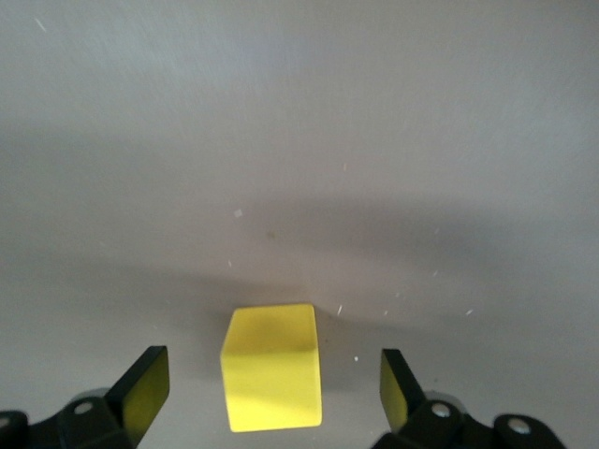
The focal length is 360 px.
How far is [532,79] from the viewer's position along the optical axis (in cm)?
19.2

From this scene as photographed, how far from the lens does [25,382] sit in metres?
0.244

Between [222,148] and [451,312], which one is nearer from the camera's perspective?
[222,148]

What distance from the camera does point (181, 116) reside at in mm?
199

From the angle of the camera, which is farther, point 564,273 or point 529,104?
point 564,273

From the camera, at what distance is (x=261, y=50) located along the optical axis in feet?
0.626

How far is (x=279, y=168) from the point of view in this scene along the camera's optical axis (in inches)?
8.11

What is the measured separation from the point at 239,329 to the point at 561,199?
0.200m

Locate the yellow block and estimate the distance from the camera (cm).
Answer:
[273,367], 18.0 cm

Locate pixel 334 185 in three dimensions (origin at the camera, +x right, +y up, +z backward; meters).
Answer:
(0.019, 0.023, -0.208)

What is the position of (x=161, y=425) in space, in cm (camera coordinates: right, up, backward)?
(-9.8, -14.0, -25.1)

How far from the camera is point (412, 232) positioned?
0.702ft

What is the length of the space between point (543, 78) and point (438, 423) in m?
0.187

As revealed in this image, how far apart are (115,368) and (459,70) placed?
0.278 metres

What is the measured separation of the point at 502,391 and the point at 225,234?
0.210 metres

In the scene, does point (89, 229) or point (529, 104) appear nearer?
point (529, 104)

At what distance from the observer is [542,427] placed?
0.313 ft

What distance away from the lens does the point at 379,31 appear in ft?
0.616
